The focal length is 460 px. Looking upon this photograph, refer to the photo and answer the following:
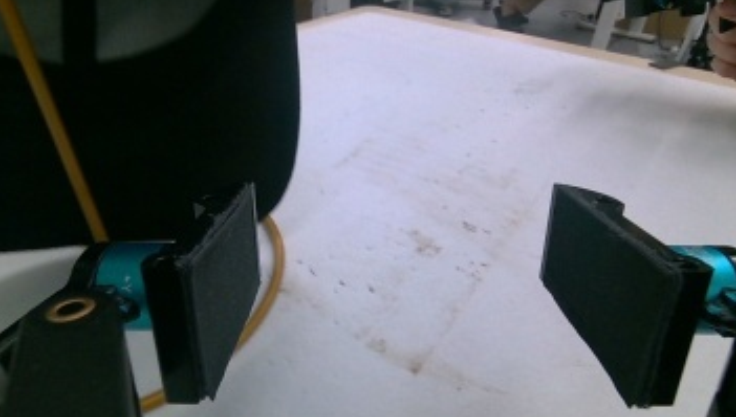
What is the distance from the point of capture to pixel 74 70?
0.172 m

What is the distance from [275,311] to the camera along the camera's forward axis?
0.654 ft

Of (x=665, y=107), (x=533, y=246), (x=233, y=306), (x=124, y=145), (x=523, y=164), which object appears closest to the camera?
(x=233, y=306)

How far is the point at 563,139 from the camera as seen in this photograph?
0.351 meters

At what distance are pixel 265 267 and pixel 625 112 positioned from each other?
0.348m

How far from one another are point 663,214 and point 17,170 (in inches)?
13.05

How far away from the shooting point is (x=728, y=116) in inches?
15.95

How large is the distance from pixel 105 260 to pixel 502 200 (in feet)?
0.779

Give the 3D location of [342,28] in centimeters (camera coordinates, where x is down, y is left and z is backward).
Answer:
(-23.5, 3.3, -59.2)

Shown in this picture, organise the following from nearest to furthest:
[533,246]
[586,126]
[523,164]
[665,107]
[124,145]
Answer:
[124,145] < [533,246] < [523,164] < [586,126] < [665,107]

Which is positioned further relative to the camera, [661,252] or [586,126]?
[586,126]

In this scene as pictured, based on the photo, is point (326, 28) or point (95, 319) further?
point (326, 28)

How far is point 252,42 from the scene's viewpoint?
171 mm

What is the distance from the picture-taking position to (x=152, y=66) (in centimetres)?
17.6

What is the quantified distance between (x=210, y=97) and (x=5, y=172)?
8.6 centimetres

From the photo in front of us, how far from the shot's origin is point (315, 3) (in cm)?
228.3

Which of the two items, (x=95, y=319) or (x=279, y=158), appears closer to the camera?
(x=95, y=319)

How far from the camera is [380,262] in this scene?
0.746ft

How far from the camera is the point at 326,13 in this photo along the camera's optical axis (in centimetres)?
228.2

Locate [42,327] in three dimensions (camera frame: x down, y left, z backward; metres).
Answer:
(0.017, 0.045, -0.062)

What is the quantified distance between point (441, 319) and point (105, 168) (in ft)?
0.514

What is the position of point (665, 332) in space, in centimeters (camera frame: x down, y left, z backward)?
(2.0, -4.8, -7.3)
